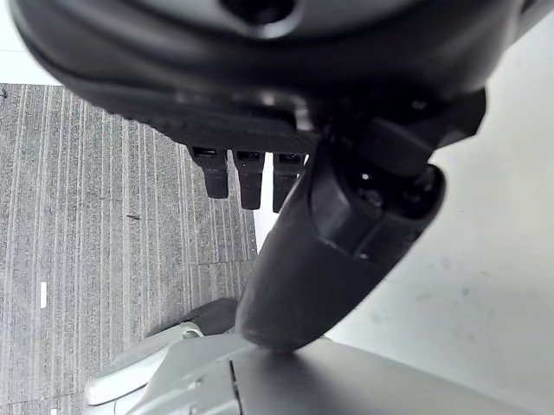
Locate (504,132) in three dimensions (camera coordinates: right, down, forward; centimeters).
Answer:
(7.7, -3.0, 9.3)

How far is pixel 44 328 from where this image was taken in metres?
0.544

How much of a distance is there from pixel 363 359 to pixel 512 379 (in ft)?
0.208

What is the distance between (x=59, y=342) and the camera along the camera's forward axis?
54.4 centimetres

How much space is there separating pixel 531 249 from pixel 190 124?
0.384 feet

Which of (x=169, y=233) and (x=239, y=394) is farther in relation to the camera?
(x=169, y=233)

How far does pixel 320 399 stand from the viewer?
6.8 centimetres

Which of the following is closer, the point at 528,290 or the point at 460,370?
the point at 528,290

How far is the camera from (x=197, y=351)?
116 mm

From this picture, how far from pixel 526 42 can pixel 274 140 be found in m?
0.087

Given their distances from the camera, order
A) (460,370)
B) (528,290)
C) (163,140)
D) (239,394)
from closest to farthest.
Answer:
1. (239,394)
2. (528,290)
3. (460,370)
4. (163,140)

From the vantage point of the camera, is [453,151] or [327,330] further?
[453,151]

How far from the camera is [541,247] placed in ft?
0.290

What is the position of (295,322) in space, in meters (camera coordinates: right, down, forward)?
(0.002, 0.031, 0.079)

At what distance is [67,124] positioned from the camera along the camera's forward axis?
648mm

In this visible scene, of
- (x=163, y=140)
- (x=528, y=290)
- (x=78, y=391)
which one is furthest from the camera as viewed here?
(x=163, y=140)

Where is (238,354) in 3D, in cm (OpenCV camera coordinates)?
(-2.0, 5.4, 10.3)

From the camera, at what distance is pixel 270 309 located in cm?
7.7

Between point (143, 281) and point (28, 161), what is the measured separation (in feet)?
1.269

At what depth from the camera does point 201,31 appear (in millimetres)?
40

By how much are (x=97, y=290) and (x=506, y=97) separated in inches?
28.95

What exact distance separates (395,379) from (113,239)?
0.700m

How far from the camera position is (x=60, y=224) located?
0.596 m
